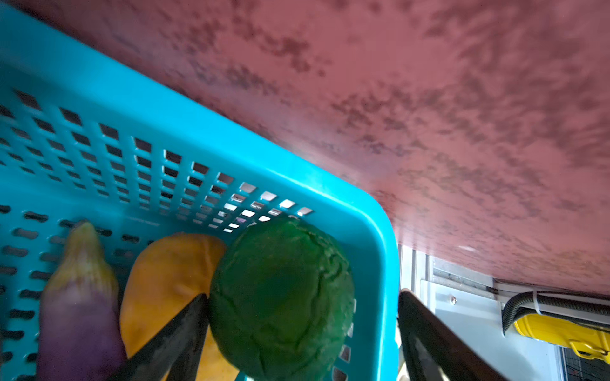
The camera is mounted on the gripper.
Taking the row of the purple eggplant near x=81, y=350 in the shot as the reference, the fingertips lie above it.
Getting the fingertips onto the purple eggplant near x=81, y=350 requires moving 10 cm left, 2 cm down and 0 cm back.
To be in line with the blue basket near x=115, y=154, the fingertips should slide 8 cm left.
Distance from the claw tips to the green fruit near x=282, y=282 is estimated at 2 cm.
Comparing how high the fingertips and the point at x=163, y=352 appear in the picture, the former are higher.
